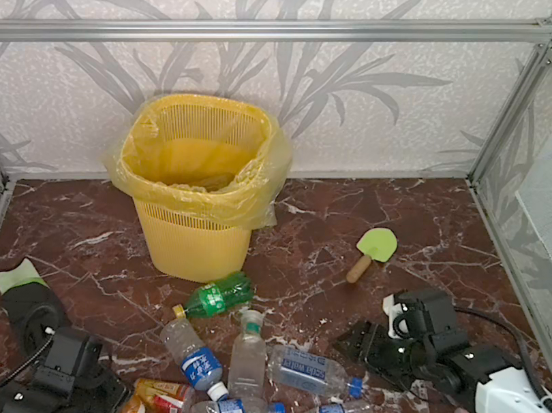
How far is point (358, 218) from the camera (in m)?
1.163
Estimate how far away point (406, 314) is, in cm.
69.9
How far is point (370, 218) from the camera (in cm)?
116.2
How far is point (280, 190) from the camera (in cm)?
86.7
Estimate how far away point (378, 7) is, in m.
0.964
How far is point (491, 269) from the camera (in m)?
1.076
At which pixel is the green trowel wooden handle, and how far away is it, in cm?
(380, 243), 110.7 cm
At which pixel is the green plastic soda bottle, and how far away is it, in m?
(236, 290), 0.973 m
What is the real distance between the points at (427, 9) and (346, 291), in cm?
57.7
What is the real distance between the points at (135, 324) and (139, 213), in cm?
22.3
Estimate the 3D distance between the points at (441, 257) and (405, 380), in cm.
45.9
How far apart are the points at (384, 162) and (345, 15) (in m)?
0.429
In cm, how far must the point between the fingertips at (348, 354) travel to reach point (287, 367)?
10.7
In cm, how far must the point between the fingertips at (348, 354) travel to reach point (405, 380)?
14.4
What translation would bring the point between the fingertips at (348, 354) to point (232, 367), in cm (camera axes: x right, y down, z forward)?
-19.7, 2.9, 2.4
